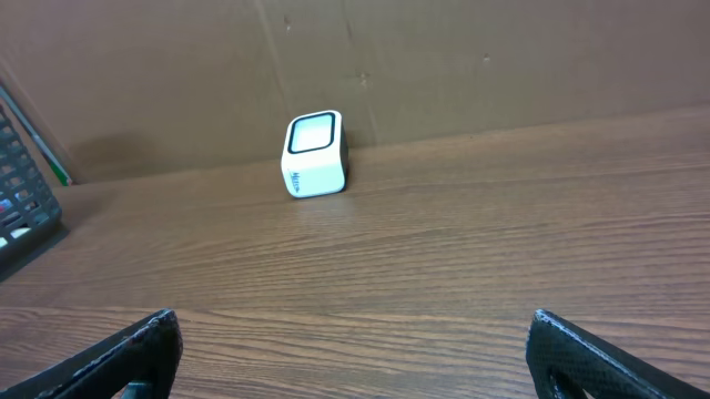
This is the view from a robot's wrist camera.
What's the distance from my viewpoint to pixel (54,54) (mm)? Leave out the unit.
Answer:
728
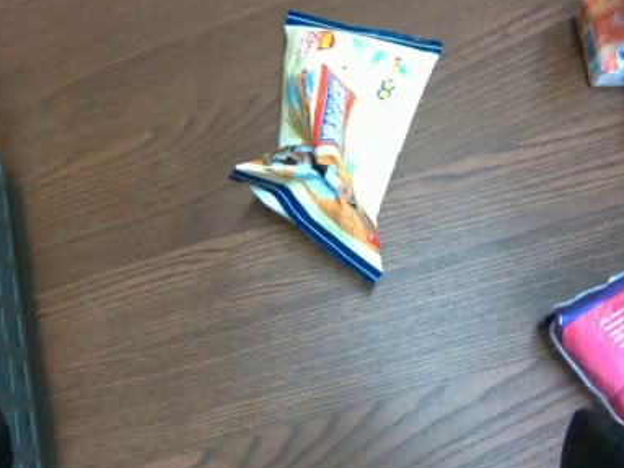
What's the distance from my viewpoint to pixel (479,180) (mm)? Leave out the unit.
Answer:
434
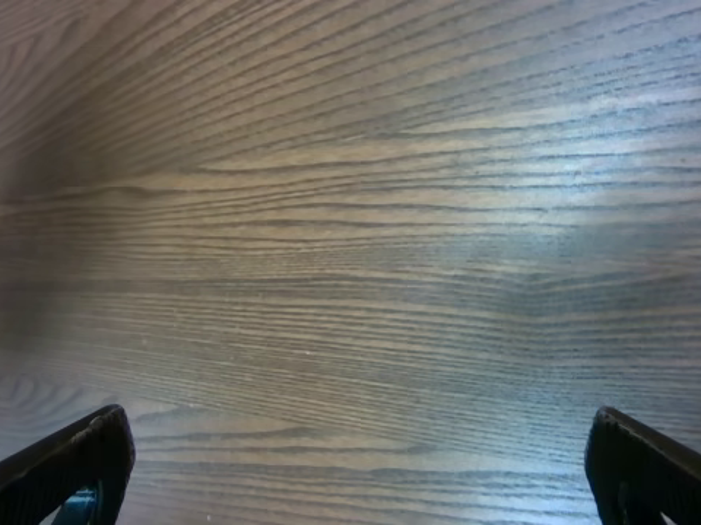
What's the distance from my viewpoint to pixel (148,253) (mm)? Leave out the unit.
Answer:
333
